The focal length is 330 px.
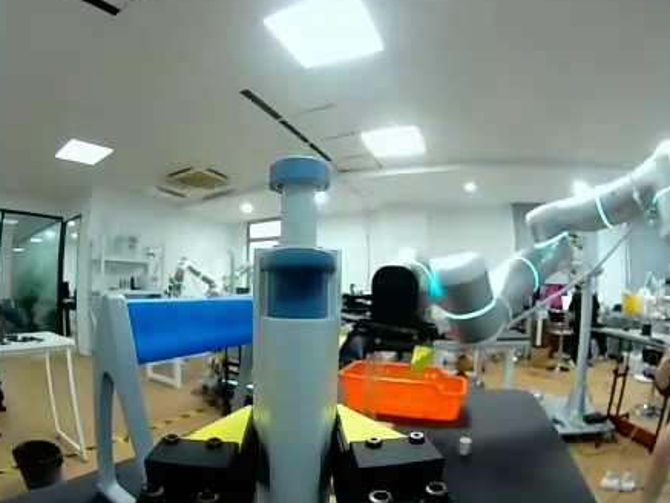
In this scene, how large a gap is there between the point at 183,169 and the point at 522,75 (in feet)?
13.00

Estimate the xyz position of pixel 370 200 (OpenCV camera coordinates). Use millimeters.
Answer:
(605, -870, 5458)

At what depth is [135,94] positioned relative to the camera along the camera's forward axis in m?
2.11

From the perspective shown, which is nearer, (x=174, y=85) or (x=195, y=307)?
(x=195, y=307)

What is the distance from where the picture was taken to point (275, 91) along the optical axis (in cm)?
242.6

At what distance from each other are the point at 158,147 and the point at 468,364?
4.56m

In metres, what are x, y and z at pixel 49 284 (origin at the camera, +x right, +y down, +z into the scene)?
(-4.898, 0.427, 4.022)

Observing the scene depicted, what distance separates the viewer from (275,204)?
552.6 cm

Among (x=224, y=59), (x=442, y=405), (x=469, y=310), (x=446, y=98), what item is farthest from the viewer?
(x=446, y=98)

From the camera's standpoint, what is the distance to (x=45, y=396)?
1850 mm

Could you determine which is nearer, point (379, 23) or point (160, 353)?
point (160, 353)

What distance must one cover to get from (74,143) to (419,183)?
174.86 inches

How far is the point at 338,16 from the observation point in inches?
61.15

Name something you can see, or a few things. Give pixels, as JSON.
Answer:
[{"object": "barrel", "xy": [295, 365]}]

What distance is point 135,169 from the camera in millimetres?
3614

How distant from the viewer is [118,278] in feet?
13.40

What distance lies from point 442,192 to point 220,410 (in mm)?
4298

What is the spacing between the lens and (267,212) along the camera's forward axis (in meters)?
5.98
